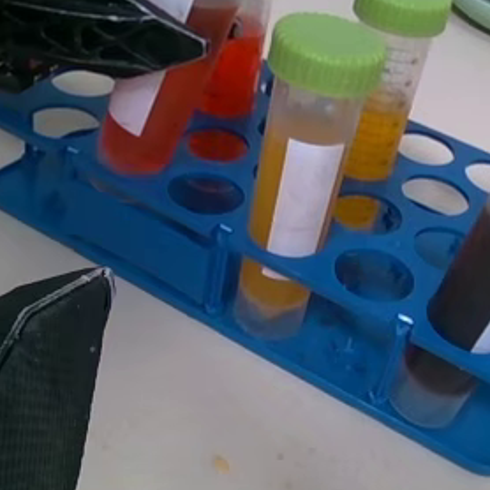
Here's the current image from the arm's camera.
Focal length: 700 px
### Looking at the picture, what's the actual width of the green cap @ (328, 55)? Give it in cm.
Roughly 3.3 centimetres.

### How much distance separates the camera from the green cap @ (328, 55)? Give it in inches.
Close to 7.9 inches.

